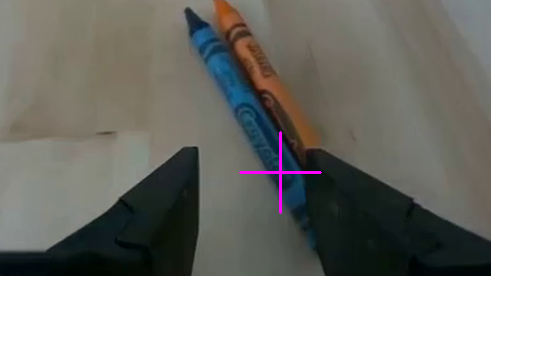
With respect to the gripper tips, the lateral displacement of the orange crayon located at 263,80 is 5 millimetres right.
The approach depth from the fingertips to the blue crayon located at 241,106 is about 24 millimetres.
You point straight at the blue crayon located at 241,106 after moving 2 millimetres left and 7 millimetres up.
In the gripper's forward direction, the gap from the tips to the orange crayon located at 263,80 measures 30 millimetres.
